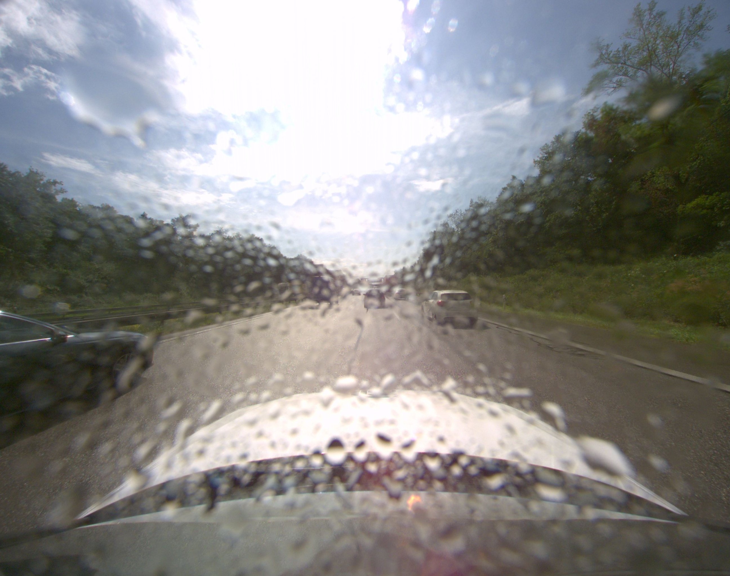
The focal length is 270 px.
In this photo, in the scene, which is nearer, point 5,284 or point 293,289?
point 5,284

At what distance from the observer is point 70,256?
3936 cm

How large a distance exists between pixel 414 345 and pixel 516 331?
4.28m

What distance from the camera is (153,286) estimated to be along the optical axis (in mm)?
40997

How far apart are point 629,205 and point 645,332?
667 inches

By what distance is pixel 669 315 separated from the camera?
10.5m

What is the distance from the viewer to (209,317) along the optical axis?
41.8 ft

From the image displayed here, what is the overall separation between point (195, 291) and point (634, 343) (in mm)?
57897

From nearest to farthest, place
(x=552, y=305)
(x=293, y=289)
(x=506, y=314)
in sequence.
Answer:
(x=506, y=314), (x=552, y=305), (x=293, y=289)

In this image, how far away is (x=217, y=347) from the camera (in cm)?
759

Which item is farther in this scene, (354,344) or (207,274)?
(207,274)

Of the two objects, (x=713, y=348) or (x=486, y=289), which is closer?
(x=713, y=348)

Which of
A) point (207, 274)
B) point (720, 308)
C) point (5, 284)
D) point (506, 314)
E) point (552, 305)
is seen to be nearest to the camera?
point (720, 308)

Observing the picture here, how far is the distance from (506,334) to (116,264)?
2374 inches

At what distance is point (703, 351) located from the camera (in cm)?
614

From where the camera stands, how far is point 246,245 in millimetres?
76994

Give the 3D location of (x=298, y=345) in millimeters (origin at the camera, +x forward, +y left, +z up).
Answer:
(7433, 1933, -1598)

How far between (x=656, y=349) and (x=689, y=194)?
57.5ft

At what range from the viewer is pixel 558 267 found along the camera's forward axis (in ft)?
74.8

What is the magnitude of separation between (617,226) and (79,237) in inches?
2816

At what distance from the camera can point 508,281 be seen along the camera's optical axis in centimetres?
2621

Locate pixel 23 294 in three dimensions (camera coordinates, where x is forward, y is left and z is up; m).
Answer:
(26.39, 33.51, -0.76)

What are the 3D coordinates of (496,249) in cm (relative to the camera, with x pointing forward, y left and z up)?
(3213, -1490, 425)
